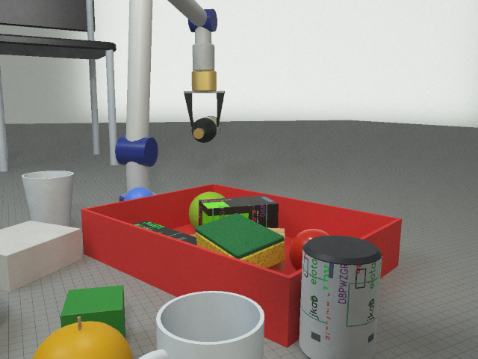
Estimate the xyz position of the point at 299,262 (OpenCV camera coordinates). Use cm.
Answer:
(8.2, 11.2, 57.5)

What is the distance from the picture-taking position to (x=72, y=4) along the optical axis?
6.023ft

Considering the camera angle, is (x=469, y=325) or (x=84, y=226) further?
(x=84, y=226)

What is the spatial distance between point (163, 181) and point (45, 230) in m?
0.690

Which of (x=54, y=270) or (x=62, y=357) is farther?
(x=54, y=270)

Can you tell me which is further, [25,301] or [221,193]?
[221,193]

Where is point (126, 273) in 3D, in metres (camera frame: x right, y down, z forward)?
(-0.162, 0.135, 0.611)

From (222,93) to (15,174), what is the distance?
74.7cm

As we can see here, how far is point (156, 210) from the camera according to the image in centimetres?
78.4

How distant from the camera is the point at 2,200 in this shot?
1.045 m

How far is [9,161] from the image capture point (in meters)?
1.725

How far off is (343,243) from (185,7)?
0.920 meters

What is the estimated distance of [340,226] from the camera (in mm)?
705

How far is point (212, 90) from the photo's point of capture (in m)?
1.315

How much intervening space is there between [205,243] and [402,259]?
334mm

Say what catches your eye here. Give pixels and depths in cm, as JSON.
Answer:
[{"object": "cup", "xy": [49, 196], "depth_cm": 74.9}, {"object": "box", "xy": [36, 252], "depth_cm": 58.0}]

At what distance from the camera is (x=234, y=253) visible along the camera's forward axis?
0.496m

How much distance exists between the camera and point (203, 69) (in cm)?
129.1
